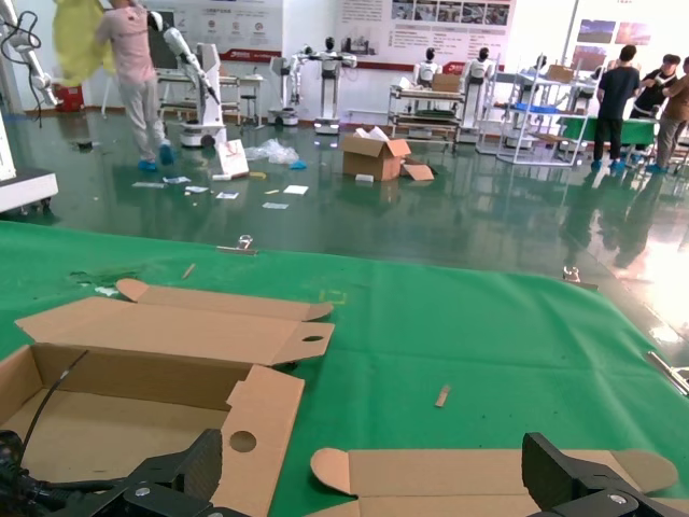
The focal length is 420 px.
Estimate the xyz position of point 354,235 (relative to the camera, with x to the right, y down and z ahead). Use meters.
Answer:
(0.055, -0.179, 2.929)

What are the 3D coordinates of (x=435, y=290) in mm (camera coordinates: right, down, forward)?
(139, 46, 665)

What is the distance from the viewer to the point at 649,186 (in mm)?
4430

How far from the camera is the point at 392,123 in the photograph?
5532mm

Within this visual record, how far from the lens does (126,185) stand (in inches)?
139.44

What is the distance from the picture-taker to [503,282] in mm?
694

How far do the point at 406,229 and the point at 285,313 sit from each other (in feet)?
8.37

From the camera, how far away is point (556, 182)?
172.49 inches

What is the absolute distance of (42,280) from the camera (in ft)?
2.02

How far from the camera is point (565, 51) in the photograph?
515.2cm

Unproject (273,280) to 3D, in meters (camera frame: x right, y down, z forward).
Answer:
(-0.116, 0.031, 0.673)

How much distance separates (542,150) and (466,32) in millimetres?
1792

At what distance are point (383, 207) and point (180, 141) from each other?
2880mm

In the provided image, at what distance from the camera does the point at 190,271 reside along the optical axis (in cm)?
68.0

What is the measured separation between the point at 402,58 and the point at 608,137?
8.858 feet

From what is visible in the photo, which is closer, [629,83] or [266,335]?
[266,335]

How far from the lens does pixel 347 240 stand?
2843 mm

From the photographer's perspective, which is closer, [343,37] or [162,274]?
[162,274]

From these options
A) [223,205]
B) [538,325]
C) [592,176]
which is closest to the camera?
[538,325]

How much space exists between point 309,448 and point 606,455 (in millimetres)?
272

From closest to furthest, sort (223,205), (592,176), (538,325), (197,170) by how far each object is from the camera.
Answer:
(538,325) < (223,205) < (197,170) < (592,176)

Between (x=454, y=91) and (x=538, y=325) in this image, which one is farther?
(x=454, y=91)

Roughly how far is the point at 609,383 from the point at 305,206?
304.6cm
